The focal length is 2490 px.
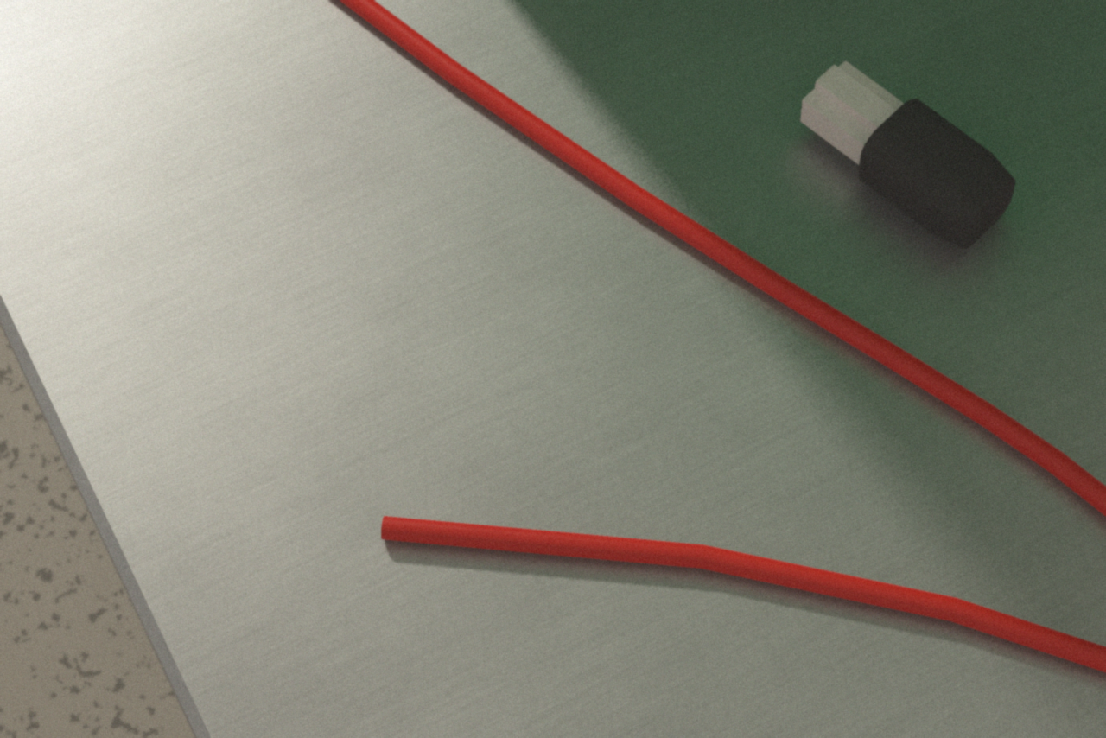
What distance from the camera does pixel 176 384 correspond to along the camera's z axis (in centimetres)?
42.8

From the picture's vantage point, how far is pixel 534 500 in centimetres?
41.6

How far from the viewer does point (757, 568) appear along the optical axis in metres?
0.40

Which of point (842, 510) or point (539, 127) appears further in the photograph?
point (539, 127)

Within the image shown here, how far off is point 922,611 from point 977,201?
73 millimetres

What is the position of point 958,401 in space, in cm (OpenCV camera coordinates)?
(6.8, 0.5, 41.9)

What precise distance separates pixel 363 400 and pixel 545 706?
64 mm

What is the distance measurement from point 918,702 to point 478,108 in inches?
5.38

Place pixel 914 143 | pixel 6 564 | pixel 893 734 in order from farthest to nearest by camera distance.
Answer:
1. pixel 6 564
2. pixel 914 143
3. pixel 893 734

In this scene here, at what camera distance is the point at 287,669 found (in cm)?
40.2

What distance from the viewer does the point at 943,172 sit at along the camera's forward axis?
0.43 meters

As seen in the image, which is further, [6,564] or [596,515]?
[6,564]

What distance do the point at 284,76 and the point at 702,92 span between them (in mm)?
77

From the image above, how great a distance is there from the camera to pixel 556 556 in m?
0.41

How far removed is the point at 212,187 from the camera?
1.470 feet

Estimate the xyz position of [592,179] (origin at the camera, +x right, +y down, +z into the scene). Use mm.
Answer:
(7, -34, 444)

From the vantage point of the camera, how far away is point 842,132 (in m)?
0.44

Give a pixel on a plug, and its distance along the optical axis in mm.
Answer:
(911, 155), 430 mm
